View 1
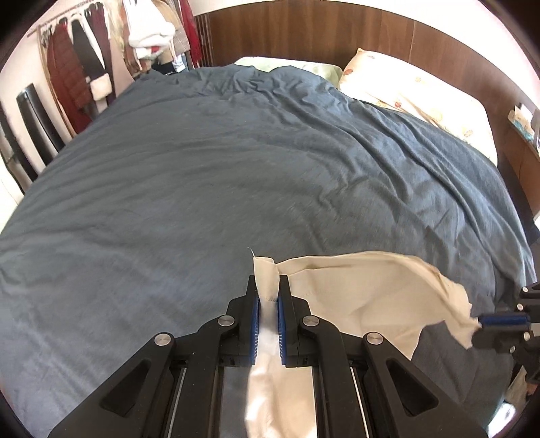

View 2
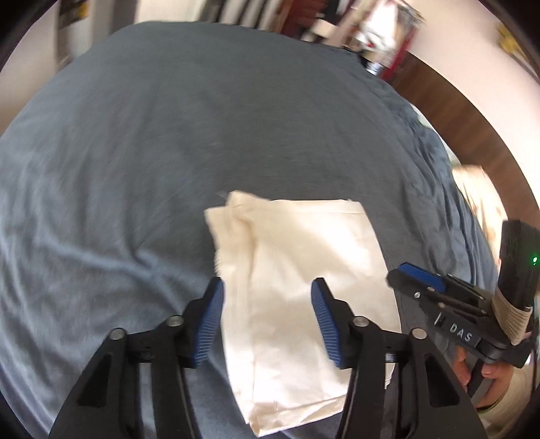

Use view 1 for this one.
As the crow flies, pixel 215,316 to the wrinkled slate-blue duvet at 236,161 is 0.300 m.
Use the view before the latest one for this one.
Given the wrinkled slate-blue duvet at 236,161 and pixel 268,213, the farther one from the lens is the wrinkled slate-blue duvet at 236,161.
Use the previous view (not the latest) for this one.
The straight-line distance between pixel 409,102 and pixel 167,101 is 0.898 m.
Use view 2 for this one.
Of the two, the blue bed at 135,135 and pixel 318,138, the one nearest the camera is the blue bed at 135,135.
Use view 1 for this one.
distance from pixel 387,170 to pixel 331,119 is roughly 0.215 m
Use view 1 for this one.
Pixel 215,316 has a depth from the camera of 0.241 m.
